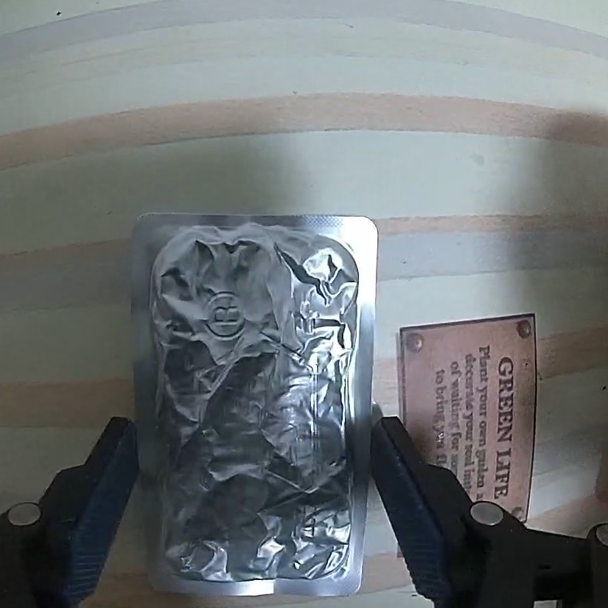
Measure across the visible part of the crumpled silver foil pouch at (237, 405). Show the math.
True size ~ 6.7 cm
Edges: (134, 403), (367, 408)
Size in pixels = sqrt((367 - 134)**2 + (408 - 403)**2) = 233 px
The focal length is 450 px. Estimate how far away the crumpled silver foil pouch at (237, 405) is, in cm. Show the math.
Distance from the camera = focal length * true size / size in pixels = 450 * 6.7 / 233 = 12.9 cm
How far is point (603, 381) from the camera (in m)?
0.138
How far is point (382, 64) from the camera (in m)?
0.144
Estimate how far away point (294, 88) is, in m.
0.143
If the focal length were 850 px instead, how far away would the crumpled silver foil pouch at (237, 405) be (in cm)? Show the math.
Distance from the camera = focal length * true size / size in pixels = 850 * 6.7 / 233 = 24.4 cm
